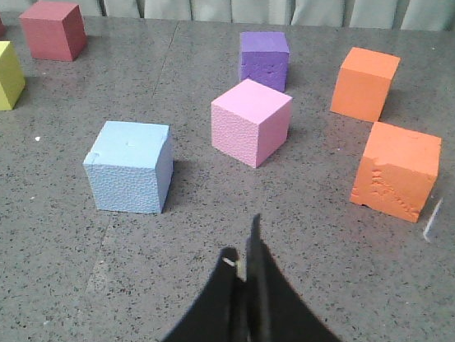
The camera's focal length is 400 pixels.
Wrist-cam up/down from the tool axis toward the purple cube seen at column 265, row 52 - up
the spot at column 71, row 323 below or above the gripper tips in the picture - below
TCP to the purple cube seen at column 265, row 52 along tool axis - 0.418 meters
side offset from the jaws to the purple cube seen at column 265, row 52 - 0.028 meters right
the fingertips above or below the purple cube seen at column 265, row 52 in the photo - below
